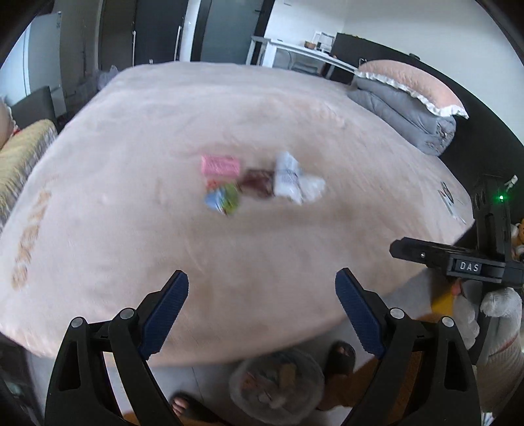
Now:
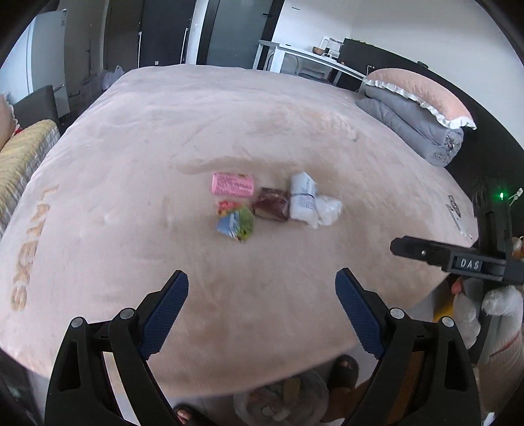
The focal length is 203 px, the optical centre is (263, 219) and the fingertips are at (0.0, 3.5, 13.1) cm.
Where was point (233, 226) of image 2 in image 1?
[220, 202]
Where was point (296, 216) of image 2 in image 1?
[280, 193]
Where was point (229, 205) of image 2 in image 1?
[217, 183]
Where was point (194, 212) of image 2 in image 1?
[184, 191]
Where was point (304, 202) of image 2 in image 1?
[288, 180]
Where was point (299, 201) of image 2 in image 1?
[284, 180]
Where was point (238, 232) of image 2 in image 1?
[225, 206]
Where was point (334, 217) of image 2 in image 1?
[317, 194]
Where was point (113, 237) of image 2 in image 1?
[110, 215]
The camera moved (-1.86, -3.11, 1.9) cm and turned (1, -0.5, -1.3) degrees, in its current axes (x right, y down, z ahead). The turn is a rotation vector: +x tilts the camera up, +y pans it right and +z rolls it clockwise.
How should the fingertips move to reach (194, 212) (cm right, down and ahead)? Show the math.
Same point in image 1: (184, 191)
Lens distortion: too large to triangulate
Depth ≈ 27.8 cm
Right of the camera ≈ -9.9 cm
Down from the camera ≈ -0.9 cm
From the fingertips = (right, down, depth) − fingertips = (-9.9, -0.9, 27.8) − (0.0, 3.5, 13.1) = (-9.9, -4.4, 14.7) cm
Would the fingertips close on that exact spot? no
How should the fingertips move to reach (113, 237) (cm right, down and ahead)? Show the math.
Same point in image 1: (110, 215)
Lens distortion: too large to triangulate
Depth ≈ 21.8 cm
Right of the camera ≈ -20.3 cm
Down from the camera ≈ 2.5 cm
From the fingertips = (right, down, depth) − fingertips = (-20.3, 2.5, 21.8) − (0.0, 3.5, 13.1) = (-20.3, -1.0, 8.7) cm
Would the fingertips close on that exact spot? no
